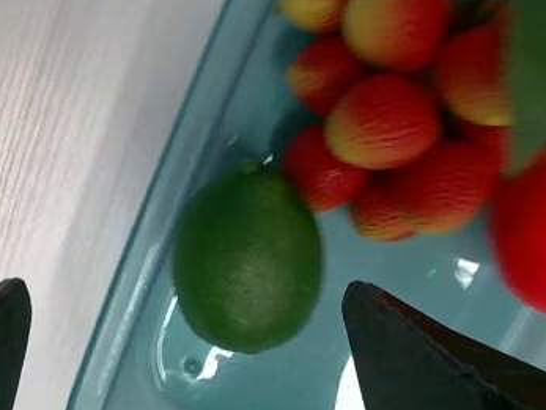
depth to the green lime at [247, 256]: 25 cm
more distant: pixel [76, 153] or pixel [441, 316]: Pixel [441, 316]
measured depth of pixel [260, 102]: 30 cm
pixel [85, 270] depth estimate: 30 cm
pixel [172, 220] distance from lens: 30 cm
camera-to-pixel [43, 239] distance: 29 cm
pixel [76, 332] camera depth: 30 cm
